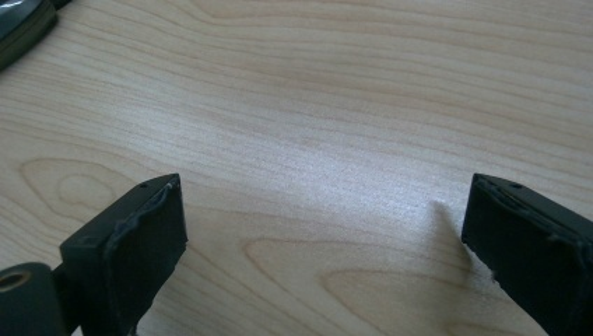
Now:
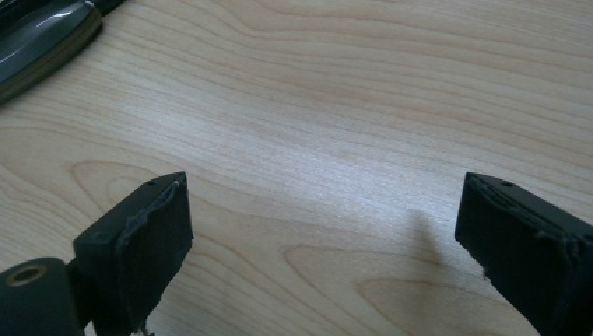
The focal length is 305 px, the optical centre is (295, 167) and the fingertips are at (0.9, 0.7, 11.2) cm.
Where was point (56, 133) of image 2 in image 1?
[5, 131]
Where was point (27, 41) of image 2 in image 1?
out of view
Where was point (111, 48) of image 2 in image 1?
[66, 41]
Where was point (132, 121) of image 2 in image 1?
[86, 115]
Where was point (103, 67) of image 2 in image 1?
[58, 61]
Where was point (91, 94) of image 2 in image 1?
[43, 89]
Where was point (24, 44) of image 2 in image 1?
out of view
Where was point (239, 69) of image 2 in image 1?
[199, 57]
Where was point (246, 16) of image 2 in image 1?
[208, 4]
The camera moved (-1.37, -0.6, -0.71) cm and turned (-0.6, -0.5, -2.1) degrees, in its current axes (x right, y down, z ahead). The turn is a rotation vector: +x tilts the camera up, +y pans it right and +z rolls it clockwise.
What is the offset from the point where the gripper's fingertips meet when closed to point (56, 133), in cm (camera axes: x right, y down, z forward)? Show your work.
In image 1: (5, 131)
Lens distortion: small
Without the rotation = (5, 131) rotated by (0.6, 0.5, 2.1) degrees = (11, 118)
Disparity in x = 11 - 56 = -45 px
Pixels from centre = 11 - 295 = -284 px
Depth = (focal length · move right - pixels from centre · move ahead) / disparity = (305 · (-1.37) - (-284) · (-0.71)) / (-45) = (-417.85 - 201.64) / (-45) = -619.49 / (-45) = 13.8 cm
Right of the camera ≈ -11.0 cm
Down from the camera ≈ -1.6 cm
From the fingertips = (right, down, depth) - fingertips = (-11.0, -1.6, 13.8) - (0.9, 0.7, 11.2) = (-11.9, -2.3, 2.6) cm
Between the fingers? no
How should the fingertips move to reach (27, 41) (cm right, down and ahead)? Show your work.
In image 1: out of view, so can't triangulate
Estimated depth ≈ 13.8 cm
Right of the camera ≈ -12.3 cm
Down from the camera ≈ -5.8 cm
From the fingertips = (right, down, depth) - fingertips = (-12.3, -5.8, 13.8) - (0.9, 0.7, 11.2) = (-13.2, -6.5, 2.6) cm
Between the fingers? no
